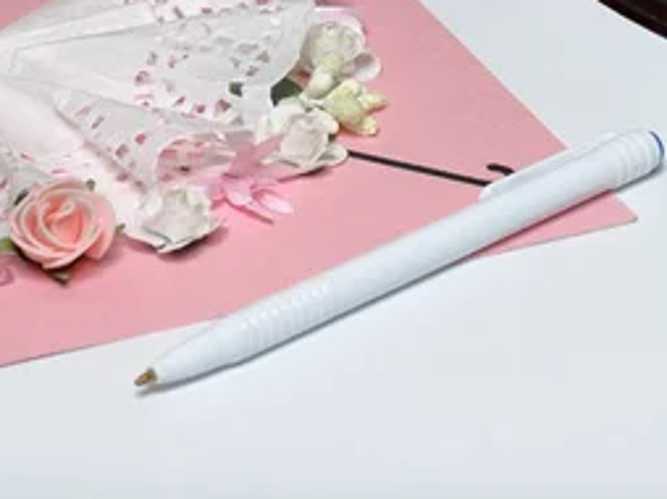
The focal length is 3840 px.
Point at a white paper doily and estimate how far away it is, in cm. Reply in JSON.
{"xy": [108, 90], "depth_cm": 91.9}
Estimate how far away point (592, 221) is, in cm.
89.9
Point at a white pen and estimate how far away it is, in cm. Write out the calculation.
Pixel: (413, 258)
Opposite edges: (135, 384), (660, 143)
Size in pixels = √((660 − 135)² + (384 − 143)²) = 578 px
Real size ≈ 13.2 cm
Depth = focal length × real size ÷ size in pixels = 3840 × 13.2 ÷ 578 = 87.7 cm
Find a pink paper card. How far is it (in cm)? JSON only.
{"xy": [135, 287], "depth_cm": 87.2}
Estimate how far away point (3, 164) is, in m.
0.89
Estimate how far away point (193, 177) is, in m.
0.90
